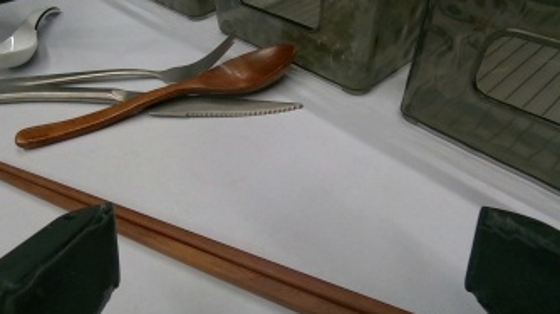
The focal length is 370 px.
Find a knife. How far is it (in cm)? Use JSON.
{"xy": [197, 106], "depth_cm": 23.2}
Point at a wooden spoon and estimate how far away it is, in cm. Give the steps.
Location: (250, 71)
Opposite edges: (24, 147), (292, 58)
Size in pixels = √((292 - 24)² + (147 - 58)²) = 282 px
Actual size ≈ 17.5 cm
Distance from the camera = focal length × actual size / size in pixels = 370 × 17.5 / 282 = 23.0 cm
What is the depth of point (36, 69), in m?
0.292
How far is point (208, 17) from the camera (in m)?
0.327
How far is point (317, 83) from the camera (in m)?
0.241
